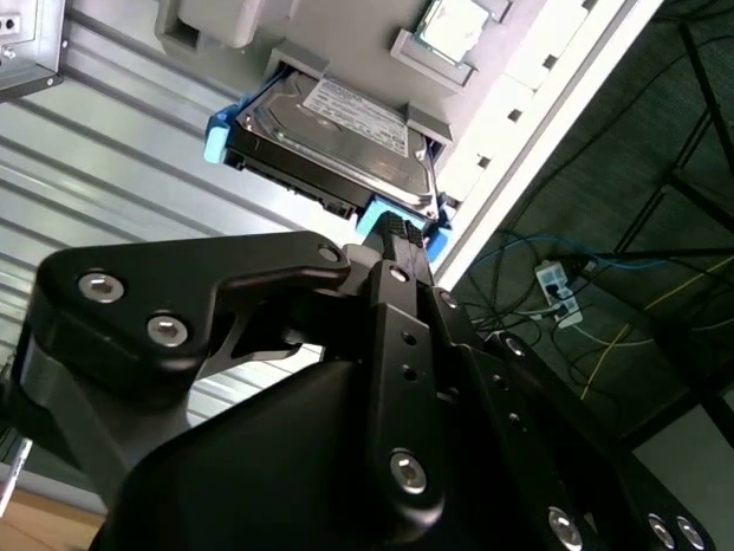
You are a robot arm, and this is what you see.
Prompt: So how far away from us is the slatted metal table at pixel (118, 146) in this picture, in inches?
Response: Estimated at 14.4 in.

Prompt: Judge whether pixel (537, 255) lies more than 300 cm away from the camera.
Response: Nope

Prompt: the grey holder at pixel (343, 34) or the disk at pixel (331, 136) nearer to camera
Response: That's the disk.

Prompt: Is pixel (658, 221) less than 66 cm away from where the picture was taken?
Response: Nope

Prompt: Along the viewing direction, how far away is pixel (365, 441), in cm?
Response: Roughly 6.8 cm.

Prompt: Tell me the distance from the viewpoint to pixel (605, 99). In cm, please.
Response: Roughly 110.0 cm.

